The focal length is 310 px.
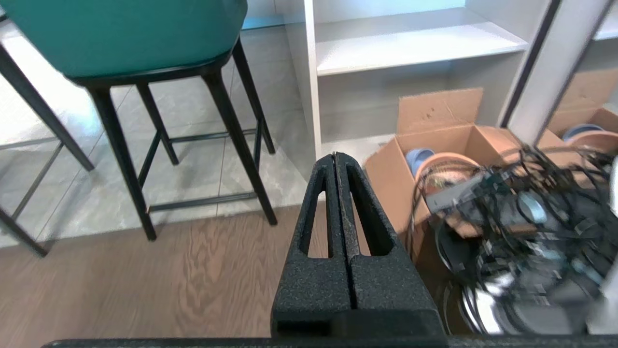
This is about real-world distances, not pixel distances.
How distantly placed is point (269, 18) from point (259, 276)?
81.24 inches

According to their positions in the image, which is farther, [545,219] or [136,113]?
[136,113]

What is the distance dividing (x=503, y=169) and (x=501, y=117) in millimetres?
338

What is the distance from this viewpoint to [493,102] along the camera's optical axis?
3.104ft

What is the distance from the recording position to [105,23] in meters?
0.536

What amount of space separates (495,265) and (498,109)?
591mm

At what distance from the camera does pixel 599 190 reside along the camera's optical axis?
1.833 ft

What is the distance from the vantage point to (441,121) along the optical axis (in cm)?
90.9

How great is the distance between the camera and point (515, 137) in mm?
904

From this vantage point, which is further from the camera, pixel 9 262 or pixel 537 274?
pixel 9 262

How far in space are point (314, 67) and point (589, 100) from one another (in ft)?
2.800

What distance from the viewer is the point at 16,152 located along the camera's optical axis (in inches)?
55.22

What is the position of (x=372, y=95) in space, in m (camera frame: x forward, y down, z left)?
(1.243, -0.313, -0.247)

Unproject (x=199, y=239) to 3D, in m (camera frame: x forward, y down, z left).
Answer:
(0.987, 0.205, 0.355)

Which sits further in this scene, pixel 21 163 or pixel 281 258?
pixel 21 163

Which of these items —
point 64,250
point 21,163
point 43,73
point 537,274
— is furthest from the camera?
point 43,73

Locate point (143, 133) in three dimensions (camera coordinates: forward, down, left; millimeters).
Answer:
(1455, -194, 790)

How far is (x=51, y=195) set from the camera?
3.873 ft

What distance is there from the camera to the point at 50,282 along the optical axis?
91.1cm

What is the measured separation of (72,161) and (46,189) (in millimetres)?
168

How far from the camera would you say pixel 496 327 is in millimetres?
484

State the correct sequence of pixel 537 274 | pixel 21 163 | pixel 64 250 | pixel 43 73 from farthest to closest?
1. pixel 43 73
2. pixel 21 163
3. pixel 64 250
4. pixel 537 274

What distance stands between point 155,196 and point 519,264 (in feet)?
3.658
